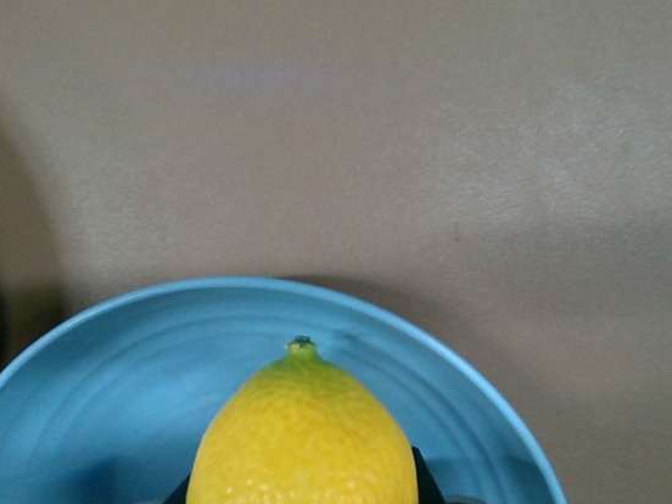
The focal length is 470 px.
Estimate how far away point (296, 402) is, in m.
0.11
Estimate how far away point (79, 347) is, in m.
0.14
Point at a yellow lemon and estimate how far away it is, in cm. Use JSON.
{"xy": [304, 476], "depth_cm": 9.9}
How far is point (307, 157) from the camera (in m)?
0.15
